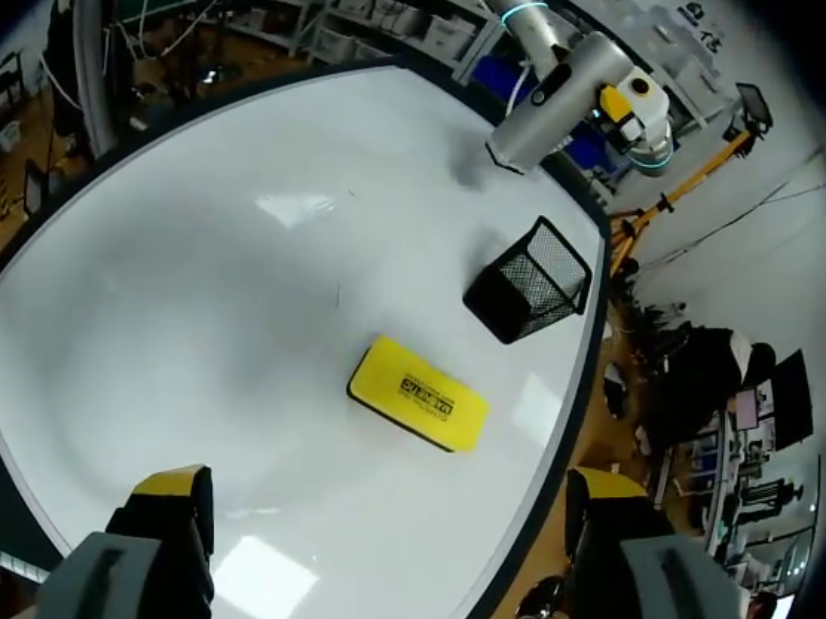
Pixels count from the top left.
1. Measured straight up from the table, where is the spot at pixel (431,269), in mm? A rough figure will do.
0
